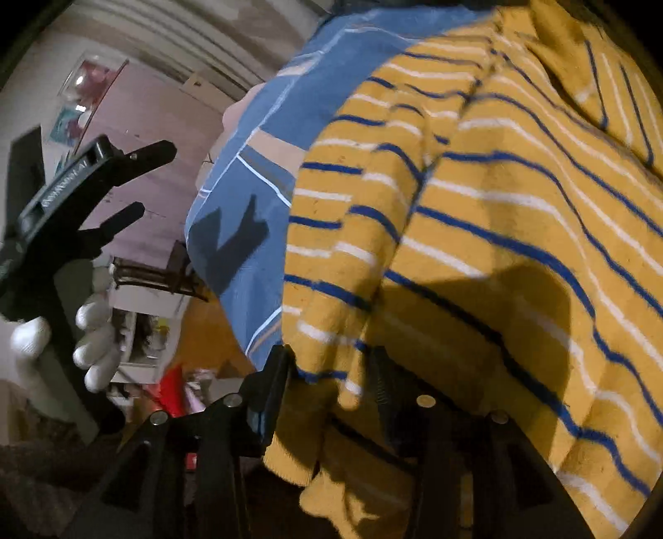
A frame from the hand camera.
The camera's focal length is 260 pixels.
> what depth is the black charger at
I don't see a black charger.
> Find the yellow striped sweater. Give the pixel, then the depth in inches.
column 476, row 231, 3.7 inches
> Could you tell me how far apart the point at column 127, row 336 and the shelves @ column 140, row 331 really are?
I'd say 4.9 inches.
